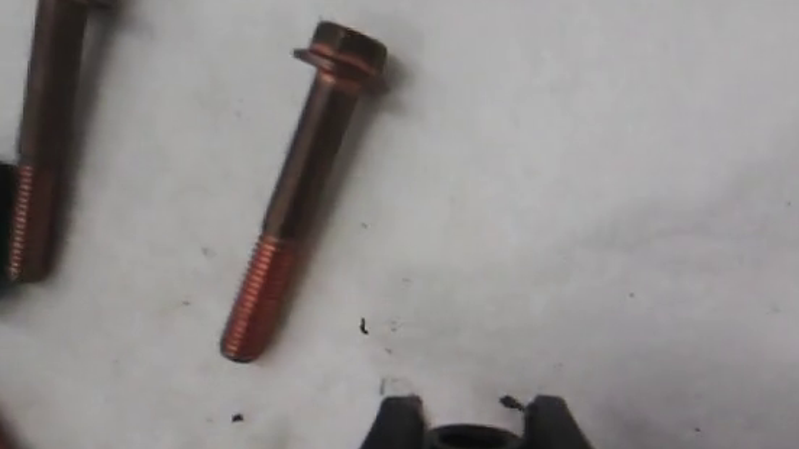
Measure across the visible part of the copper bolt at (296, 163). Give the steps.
True size ≈ 7.5 cm
Edge pixels: (220, 349), (352, 31)
Size in pixels = √((352 − 220)² + (349 − 31)²) = 344 px
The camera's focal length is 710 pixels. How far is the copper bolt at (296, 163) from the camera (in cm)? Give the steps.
Depth = focal length × true size / size in pixels = 710 × 7.5 / 344 = 15.5 cm
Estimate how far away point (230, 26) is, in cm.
16.3
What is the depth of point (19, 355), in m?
0.173
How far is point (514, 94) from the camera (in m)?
0.154
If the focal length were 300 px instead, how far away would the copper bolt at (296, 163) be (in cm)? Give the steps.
Depth = focal length × true size / size in pixels = 300 × 7.5 / 344 = 6.5 cm
